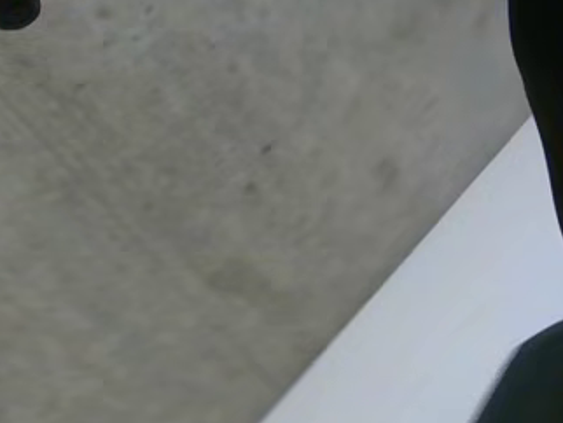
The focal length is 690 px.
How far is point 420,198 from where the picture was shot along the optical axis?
0.68m

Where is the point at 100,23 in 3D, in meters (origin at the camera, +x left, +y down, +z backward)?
(0.158, -0.164, -0.590)

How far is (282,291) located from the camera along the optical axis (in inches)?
24.45

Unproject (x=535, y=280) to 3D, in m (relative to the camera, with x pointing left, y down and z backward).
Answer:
(-0.163, 0.045, -0.456)

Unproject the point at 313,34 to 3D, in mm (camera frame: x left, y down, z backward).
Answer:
(-30, -169, -664)

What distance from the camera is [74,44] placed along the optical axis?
1.899 feet

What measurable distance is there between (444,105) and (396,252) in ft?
0.53

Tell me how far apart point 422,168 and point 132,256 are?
0.30 meters

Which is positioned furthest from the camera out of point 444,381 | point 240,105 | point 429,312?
point 240,105

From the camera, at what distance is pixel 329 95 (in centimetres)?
66.2

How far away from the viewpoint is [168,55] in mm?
609

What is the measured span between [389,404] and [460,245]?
18.7 cm

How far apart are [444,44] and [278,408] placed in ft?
1.31

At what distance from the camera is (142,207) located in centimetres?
58.4

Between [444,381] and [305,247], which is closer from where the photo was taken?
[444,381]

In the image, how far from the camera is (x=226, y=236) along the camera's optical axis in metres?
0.61

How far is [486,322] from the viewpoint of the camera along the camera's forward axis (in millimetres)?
456

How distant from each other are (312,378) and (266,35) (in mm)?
315

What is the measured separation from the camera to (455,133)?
27.89 inches

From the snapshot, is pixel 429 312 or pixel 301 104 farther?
pixel 301 104

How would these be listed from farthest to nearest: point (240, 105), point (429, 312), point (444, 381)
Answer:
point (240, 105), point (429, 312), point (444, 381)

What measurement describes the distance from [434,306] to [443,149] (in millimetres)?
218
